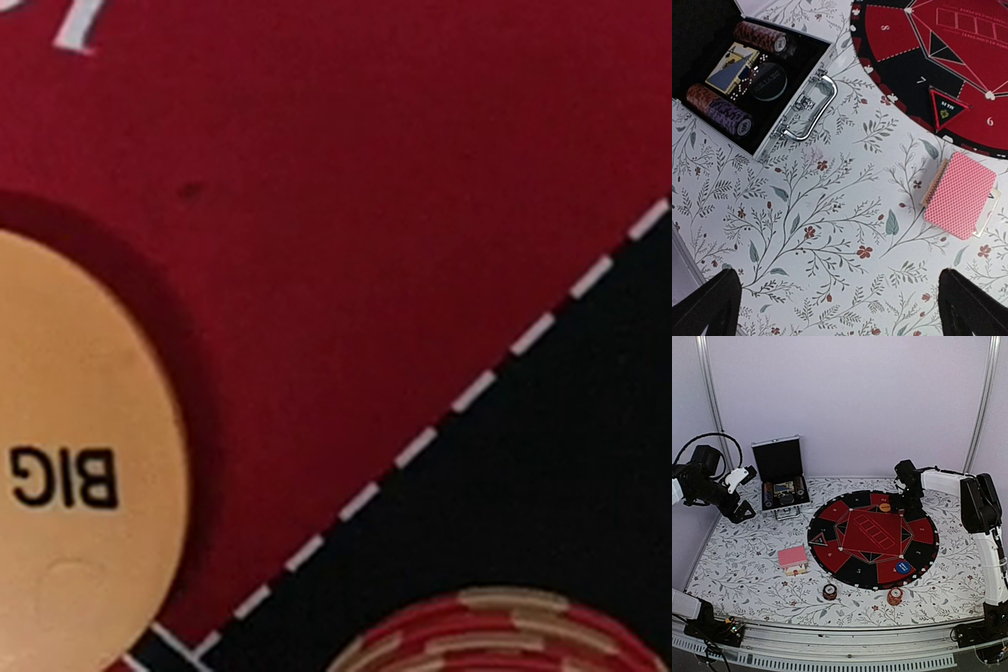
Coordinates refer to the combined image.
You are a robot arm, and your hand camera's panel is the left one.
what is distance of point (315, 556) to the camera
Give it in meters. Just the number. 0.101
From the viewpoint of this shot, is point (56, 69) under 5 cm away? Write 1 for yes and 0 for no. 0
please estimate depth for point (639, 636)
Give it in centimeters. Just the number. 9.7
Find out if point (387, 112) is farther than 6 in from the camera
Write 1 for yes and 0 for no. 0
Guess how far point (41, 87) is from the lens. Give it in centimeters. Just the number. 10.1
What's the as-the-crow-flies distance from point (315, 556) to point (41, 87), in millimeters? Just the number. 53
